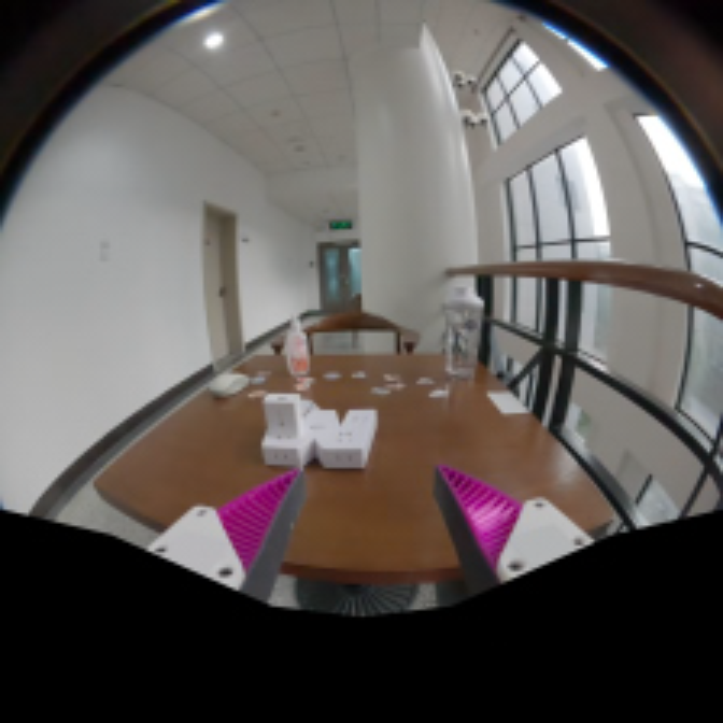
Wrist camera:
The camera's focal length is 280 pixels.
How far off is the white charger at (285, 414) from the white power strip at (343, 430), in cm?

8.0 centimeters

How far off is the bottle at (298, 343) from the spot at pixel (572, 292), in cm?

66.2 centimeters

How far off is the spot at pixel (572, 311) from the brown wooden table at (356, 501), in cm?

59.8 centimeters

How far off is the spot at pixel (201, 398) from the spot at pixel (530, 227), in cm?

652.8 centimeters

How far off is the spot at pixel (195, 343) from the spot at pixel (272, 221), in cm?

336.8 centimeters

